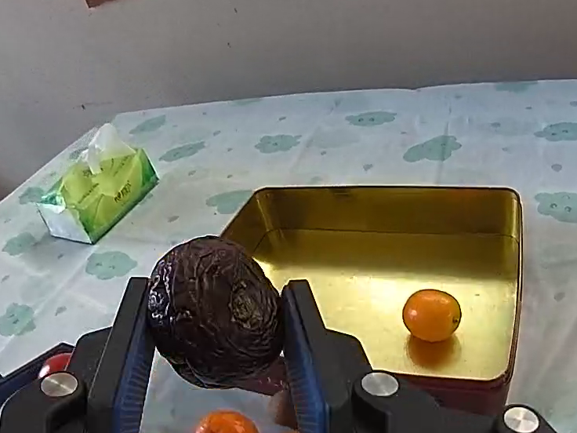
With a dark bar growing down from the image's top, would the dark wrinkled avocado stay uncovered longer than the green tissue pack?
A: yes B: no
A
Suppose an object were set at the exact midpoint of the dark wrinkled avocado and the green tissue pack. Would it show up left of the dark wrinkled avocado in the image?
A: no B: yes
B
Which half of the picture would contain the green tissue pack, left or right, after a flip that keeps the top and bottom edges where they are?
A: left B: right
B
Does the green tissue pack fail to be nearer the camera than the dark wrinkled avocado?
A: no B: yes
B
